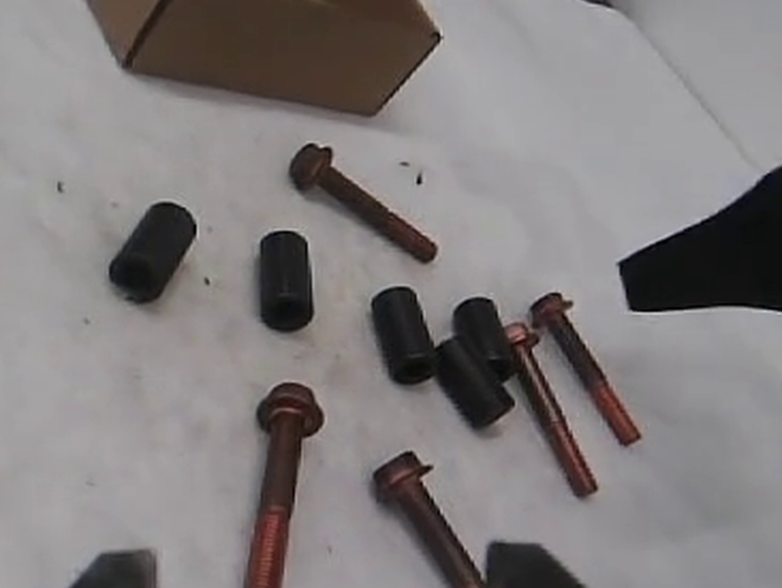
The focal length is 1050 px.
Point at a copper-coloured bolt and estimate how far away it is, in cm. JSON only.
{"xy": [310, 169], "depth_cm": 41.0}
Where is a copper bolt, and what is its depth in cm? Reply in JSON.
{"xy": [524, 336], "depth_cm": 41.8}
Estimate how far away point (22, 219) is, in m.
0.311
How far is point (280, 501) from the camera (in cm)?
29.2
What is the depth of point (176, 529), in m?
0.274
